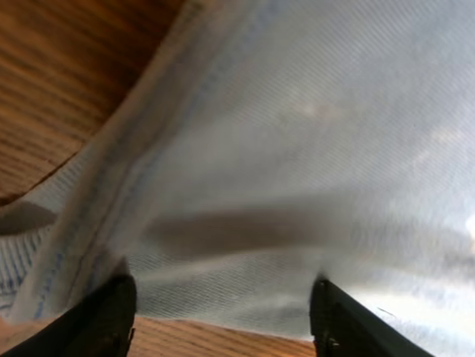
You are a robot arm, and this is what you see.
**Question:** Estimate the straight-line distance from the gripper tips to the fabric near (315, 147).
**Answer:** 0.050 metres

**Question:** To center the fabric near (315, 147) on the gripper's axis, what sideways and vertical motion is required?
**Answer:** 0.024 metres right, 0.043 metres up

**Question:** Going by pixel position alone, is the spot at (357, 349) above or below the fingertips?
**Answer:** below

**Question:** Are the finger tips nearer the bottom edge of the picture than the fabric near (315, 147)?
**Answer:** yes

